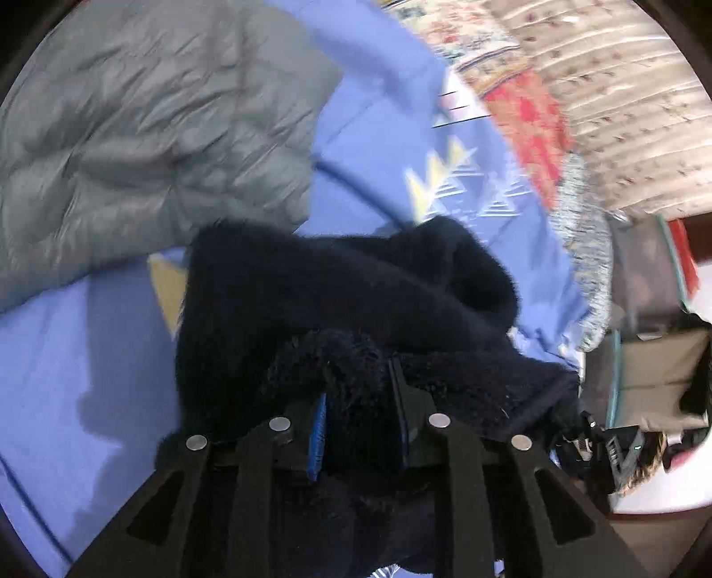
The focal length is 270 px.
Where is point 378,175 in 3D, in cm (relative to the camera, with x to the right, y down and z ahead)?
(2.3, -13.9, 27.6)

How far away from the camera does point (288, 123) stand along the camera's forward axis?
0.15 m

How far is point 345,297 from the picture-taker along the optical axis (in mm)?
143

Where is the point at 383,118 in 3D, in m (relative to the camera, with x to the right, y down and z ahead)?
(0.029, -0.205, 0.255)

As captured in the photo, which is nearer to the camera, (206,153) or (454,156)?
(206,153)

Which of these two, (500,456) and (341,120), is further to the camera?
(341,120)

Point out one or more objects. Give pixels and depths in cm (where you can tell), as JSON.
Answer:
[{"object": "grey quilted jacket", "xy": [134, 120]}, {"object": "dark navy fleece garment", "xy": [338, 303], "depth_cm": 14.1}, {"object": "blue patterned bedsheet", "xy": [374, 147], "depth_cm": 26.3}]

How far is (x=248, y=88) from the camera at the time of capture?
0.12 metres

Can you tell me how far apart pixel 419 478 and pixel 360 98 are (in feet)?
1.06

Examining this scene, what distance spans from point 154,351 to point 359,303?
5.98 inches

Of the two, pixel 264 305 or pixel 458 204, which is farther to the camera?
pixel 458 204

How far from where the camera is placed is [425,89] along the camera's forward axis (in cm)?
24.5

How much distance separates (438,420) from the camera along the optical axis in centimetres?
7.6

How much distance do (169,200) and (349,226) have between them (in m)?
0.18

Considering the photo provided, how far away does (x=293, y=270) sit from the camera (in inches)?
5.57

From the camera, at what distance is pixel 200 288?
0.14 meters

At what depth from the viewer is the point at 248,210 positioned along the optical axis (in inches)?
6.42

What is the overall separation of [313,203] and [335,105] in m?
0.11
